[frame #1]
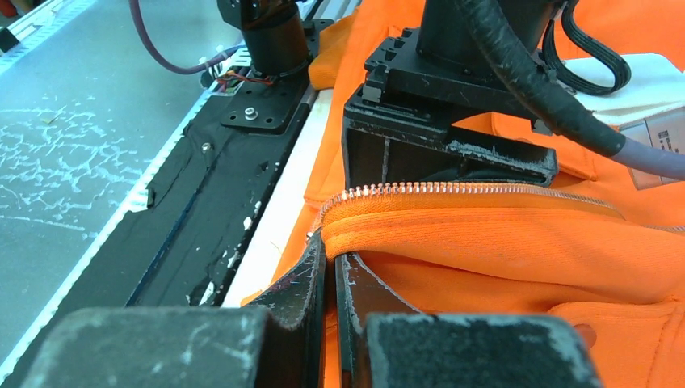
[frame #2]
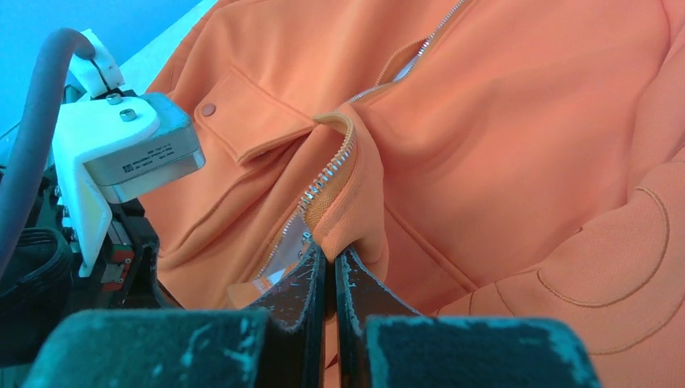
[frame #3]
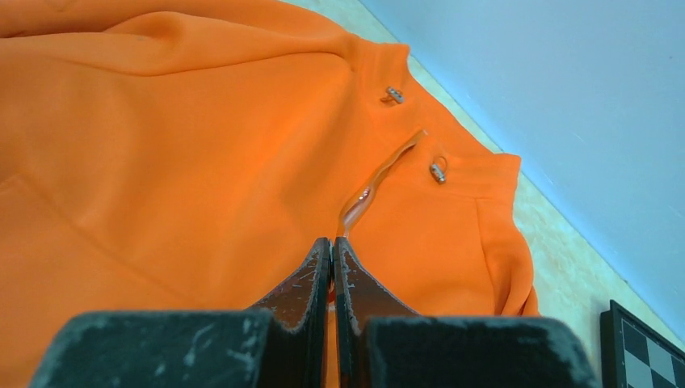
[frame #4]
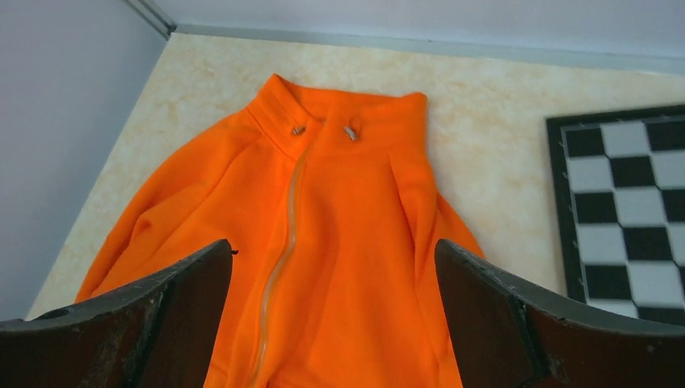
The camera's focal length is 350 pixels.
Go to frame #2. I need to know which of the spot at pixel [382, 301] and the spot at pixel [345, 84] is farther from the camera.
The spot at pixel [345, 84].
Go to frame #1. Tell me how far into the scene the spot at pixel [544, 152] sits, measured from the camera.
157 mm.
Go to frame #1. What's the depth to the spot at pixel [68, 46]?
508 mm.
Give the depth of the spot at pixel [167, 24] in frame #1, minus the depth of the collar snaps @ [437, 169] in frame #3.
140 mm.
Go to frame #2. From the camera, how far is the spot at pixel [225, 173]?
336 mm.
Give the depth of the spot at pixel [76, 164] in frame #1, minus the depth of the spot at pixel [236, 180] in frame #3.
85 mm.
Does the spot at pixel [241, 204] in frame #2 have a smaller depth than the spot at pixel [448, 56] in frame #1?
No.
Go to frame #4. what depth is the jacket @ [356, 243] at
408 mm.
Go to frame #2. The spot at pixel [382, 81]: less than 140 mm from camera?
No.
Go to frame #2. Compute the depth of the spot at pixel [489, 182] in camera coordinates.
242 mm.
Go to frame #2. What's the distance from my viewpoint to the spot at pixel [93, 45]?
142 mm.
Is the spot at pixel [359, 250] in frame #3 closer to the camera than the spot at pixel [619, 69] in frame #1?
No.
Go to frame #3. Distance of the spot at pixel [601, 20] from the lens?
373 mm.
